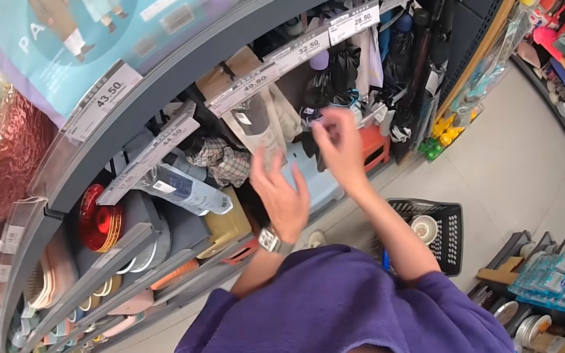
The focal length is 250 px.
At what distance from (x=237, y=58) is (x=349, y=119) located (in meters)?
0.222

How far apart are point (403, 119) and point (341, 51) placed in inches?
19.06

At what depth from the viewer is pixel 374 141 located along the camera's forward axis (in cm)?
107.0

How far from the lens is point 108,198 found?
295mm

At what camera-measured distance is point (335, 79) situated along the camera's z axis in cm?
49.9

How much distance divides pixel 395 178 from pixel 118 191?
1.642 meters

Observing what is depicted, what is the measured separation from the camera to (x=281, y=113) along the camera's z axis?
510mm

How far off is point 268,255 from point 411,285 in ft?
0.889

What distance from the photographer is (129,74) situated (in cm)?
18.3

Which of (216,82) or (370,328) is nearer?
(370,328)

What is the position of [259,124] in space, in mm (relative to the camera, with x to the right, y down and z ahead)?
(-43, -96, 449)

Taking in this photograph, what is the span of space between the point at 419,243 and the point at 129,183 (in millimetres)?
488

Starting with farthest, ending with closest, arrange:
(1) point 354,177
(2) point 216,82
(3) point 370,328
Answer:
(1) point 354,177 > (2) point 216,82 > (3) point 370,328

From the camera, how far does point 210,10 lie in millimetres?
181

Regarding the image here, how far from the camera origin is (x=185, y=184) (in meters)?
0.465

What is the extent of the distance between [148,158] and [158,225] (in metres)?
0.226

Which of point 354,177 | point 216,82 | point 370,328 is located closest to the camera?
point 370,328

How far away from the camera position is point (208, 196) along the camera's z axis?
54.1cm

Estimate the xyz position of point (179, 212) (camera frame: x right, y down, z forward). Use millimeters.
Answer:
(-306, 108, 677)

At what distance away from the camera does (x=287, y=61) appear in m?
0.303

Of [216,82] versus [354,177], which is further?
[354,177]

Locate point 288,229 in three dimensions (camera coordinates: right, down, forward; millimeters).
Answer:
(9, 97, 440)
